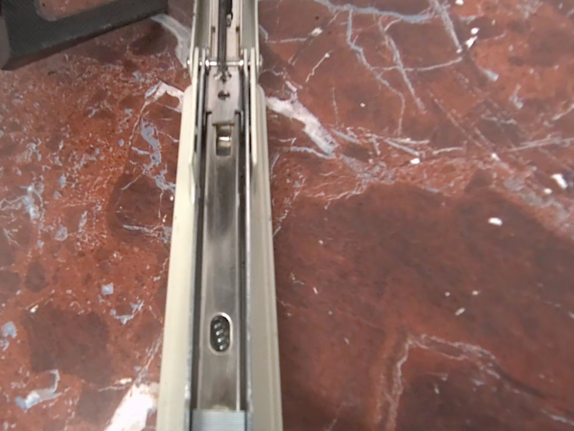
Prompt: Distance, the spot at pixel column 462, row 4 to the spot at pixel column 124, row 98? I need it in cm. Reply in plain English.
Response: distance from the spot at pixel column 462, row 4 to the spot at pixel column 124, row 98 is roughly 14.5 cm

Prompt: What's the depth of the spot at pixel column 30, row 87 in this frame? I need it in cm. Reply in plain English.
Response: The depth of the spot at pixel column 30, row 87 is 16.4 cm.

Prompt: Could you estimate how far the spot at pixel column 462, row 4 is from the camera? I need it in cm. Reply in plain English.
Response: The z-distance from the camera to the spot at pixel column 462, row 4 is 18.1 cm.

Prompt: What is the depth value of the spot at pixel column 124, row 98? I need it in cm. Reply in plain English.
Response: The camera sees the spot at pixel column 124, row 98 at a depth of 16.2 cm.

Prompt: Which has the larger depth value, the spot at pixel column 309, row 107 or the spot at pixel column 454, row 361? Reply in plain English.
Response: Between the spot at pixel column 309, row 107 and the spot at pixel column 454, row 361, the object deeper in the scene is the spot at pixel column 309, row 107.

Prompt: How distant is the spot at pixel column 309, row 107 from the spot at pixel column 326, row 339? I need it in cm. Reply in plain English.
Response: Straight-line distance, the spot at pixel column 326, row 339 to the spot at pixel column 309, row 107: 8.3 cm.

